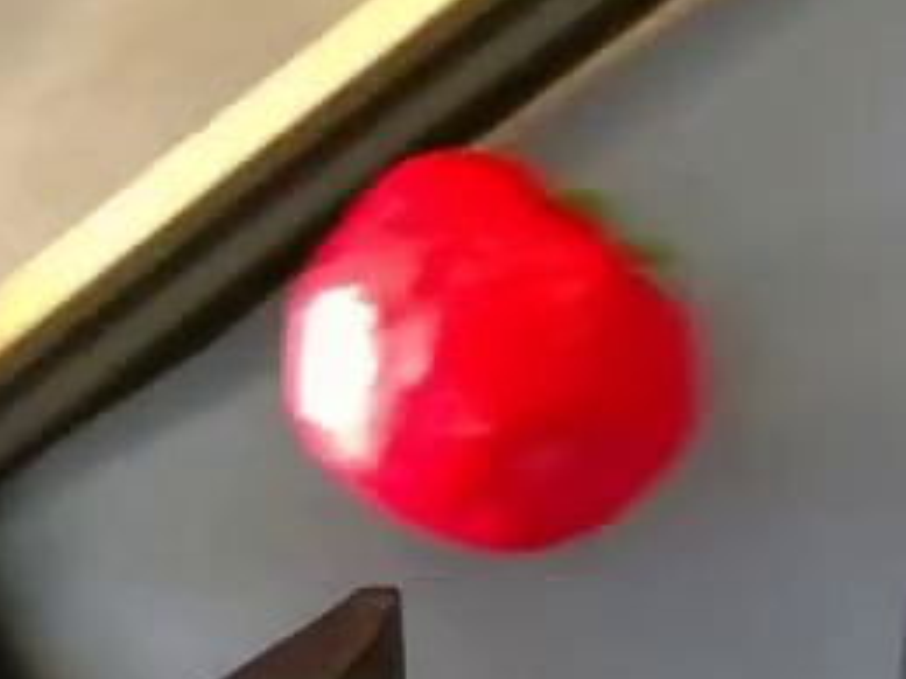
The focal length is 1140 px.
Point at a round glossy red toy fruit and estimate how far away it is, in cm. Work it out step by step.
Position in the image: (487, 337)
Edges: (329, 242), (645, 485)
Size in pixels = sqrt((645 - 329)^2 + (485 - 242)^2) = 399 px
Actual size ≈ 6.7 cm
Distance = focal length * actual size / size in pixels = 1140 * 6.7 / 399 = 19.1 cm
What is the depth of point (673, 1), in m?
0.24
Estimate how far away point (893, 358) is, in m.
0.23
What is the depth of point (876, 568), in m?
0.22
